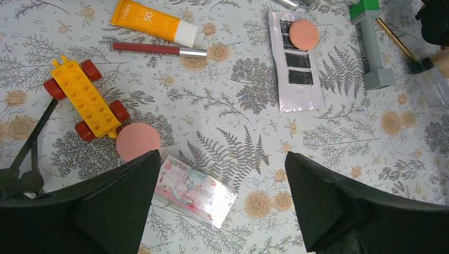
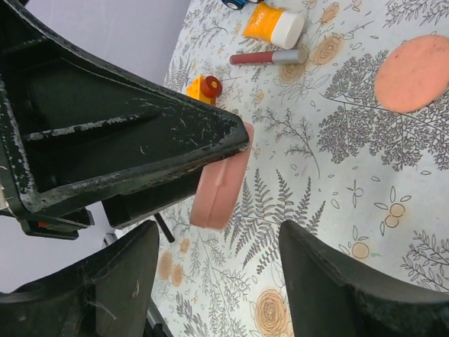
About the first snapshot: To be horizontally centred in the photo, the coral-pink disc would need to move right.
